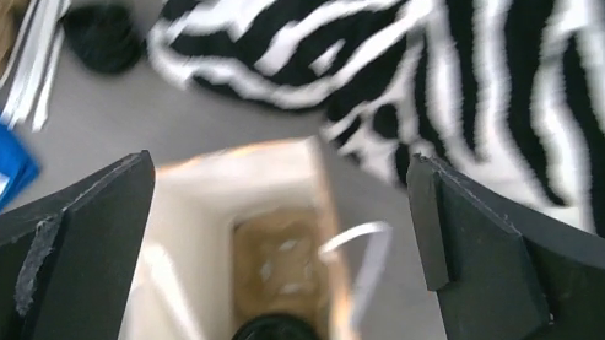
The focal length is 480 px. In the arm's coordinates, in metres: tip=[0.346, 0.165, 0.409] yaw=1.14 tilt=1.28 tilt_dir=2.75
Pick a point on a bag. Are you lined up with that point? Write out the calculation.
Bag: at (185, 312)
Going straight down, the gripper lands at: (338, 271)
Gap right in the picture ~ -0.088 m
Gap up in the picture ~ -0.041 m
Picture right, in the arm's axes = (cos(yaw), sin(yaw)) = (cos(1.14), sin(1.14)) = (0.418, 0.909)
Picture up, in the arm's axes = (-sin(yaw), cos(yaw)) = (-0.909, 0.418)
Move = gap right * picture right + gap up * picture up = -0.088 * (0.418, 0.909) + (-0.041) * (-0.909, 0.418) = (0.000, -0.097) m
Goal = tip + move = (0.346, 0.165) + (0.000, -0.097) = (0.346, 0.068) m
Distance to move = sqrt(0.000**2 + (-0.097)**2) = 0.097 m
Lined up (within 0.02 m)? 0.097 >= 0.02, so no
